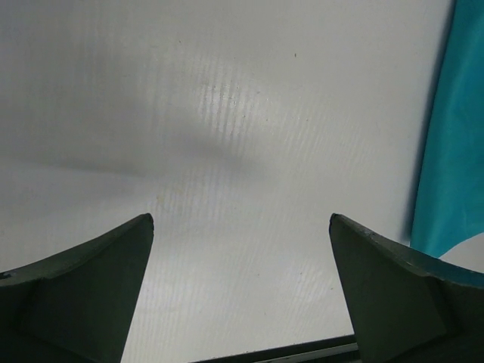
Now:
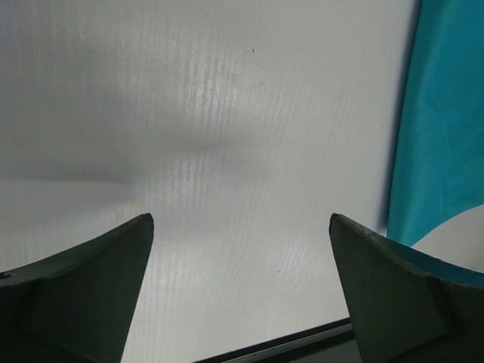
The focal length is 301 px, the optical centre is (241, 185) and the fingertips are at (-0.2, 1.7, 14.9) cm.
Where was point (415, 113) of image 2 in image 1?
[443, 126]
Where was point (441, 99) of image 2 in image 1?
[469, 113]
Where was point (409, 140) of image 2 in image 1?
[436, 151]
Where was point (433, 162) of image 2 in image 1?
[460, 174]
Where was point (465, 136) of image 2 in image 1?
out of view
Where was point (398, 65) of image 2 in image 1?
[427, 79]
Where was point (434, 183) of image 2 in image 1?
[460, 196]
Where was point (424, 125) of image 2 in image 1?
[452, 138]
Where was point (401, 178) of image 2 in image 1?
[426, 189]
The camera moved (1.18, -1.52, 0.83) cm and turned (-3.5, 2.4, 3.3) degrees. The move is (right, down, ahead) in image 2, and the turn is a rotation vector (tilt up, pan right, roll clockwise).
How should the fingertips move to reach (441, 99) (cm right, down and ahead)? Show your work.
Same point in image 1: (469, 113)
Lens distortion: small
With the camera's turn undone = (469, 113) rotated by (3.5, -2.4, -3.3) degrees = (449, 83)
Shift in y = 83 − 99 = -16 px
Pixels from centre = 83 − 185 = -102 px
Depth = (focal length × move down − pixels from centre × move ahead) ÷ shift = (301 × (-1.52) − (-102) × 0.83) ÷ (-16) = (-457.52 − (-84.66)) ÷ (-16) = -372.86 ÷ (-16) = 23.3 cm
Right of the camera ≈ 15.8 cm
Down from the camera ≈ -6.8 cm
From the fingertips = (right, down, depth) − fingertips = (15.8, -6.8, 23.3) − (-0.2, 1.7, 14.9) = (16.0, -8.5, 8.4) cm
Would the fingertips close on that exact spot? no
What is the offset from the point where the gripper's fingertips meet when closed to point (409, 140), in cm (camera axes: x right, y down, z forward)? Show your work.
Same point in image 1: (436, 151)
Lens distortion: small
With the camera's turn undone = (436, 151) rotated by (3.5, -2.4, -3.3) degrees = (418, 123)
Shift in y = 123 − 140 = -17 px
Pixels from centre = 123 − 185 = -62 px
Depth = (focal length × move down − pixels from centre × move ahead) ÷ shift = (301 × (-1.52) − (-62) × 0.83) ÷ (-17) = (-457.52 − (-51.46)) ÷ (-17) = -406.06 ÷ (-17) = 23.9 cm
Right of the camera ≈ 13.6 cm
Down from the camera ≈ -3.6 cm
From the fingertips = (right, down, depth) − fingertips = (13.6, -3.6, 23.9) − (-0.2, 1.7, 14.9) = (13.8, -5.3, 9.0) cm
Would the fingertips close on that exact spot? no
